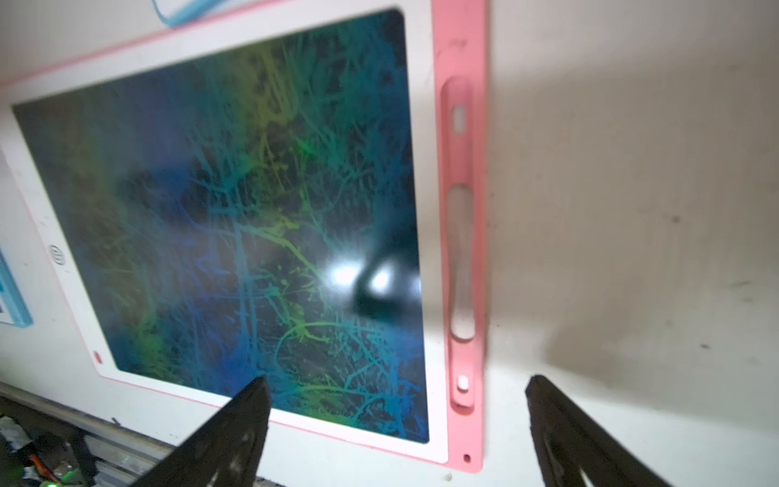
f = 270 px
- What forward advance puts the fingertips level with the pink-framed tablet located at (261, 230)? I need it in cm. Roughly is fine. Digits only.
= 5
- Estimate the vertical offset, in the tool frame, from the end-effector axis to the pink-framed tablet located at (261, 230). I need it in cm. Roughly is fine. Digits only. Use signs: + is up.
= 4
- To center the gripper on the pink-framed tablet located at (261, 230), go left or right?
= left
